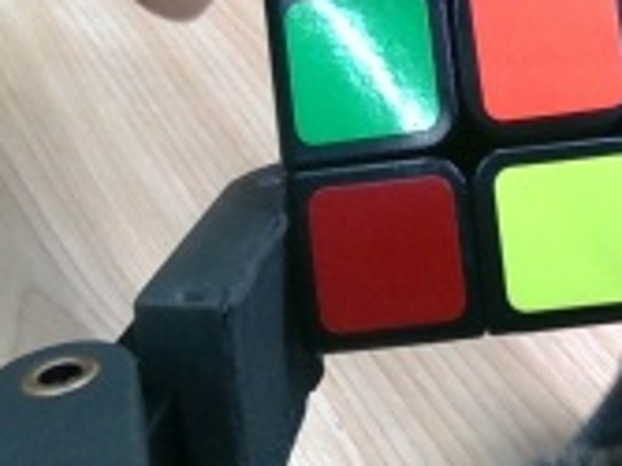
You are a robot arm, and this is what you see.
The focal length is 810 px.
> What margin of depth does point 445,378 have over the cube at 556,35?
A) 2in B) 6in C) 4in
B)
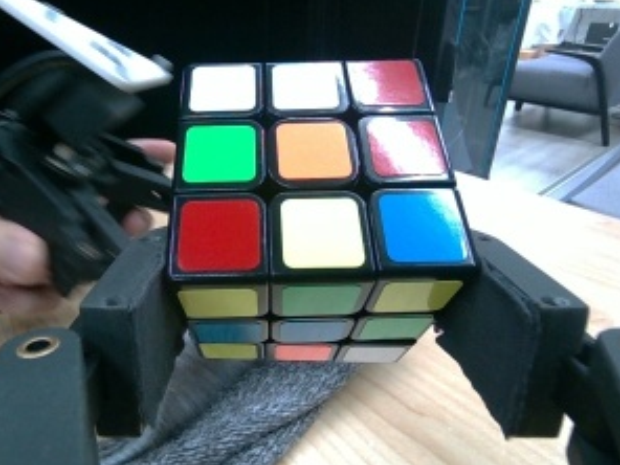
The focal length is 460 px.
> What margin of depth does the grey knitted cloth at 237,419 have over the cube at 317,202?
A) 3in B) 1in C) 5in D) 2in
C)
